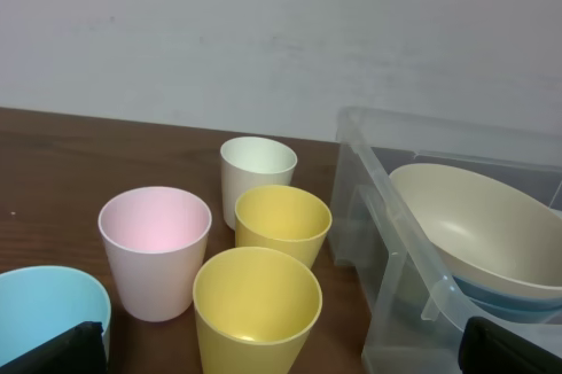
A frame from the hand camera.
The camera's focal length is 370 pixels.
From the camera's view, to reach the white cup at (258, 160), which way must the blue cup at (29, 303) travel horizontally? Format: JSON -> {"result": "right"}
Toward which side of the frame must the white cup at (258, 160) be moved to get to the pink cup at (154, 219)? Say left or right. Format: JSON -> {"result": "left"}
To get the blue cup at (29, 303) over to the white cup at (258, 160), would it have to move closer to the camera or farther from the camera? Format: JSON -> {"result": "farther"}
To bring the pink cup at (154, 219) over to the white cup at (258, 160), does the robot need to move it down or up in the image? Format: JSON -> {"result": "up"}
Would a 0.1 m forward shift leave the gripper's fingertips short of the pink cup at (154, 219)? Format: JSON -> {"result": true}
Which is it in the photo: is the pink cup at (154, 219) up or down from the blue cup at (29, 303)? Format: JSON -> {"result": "up"}
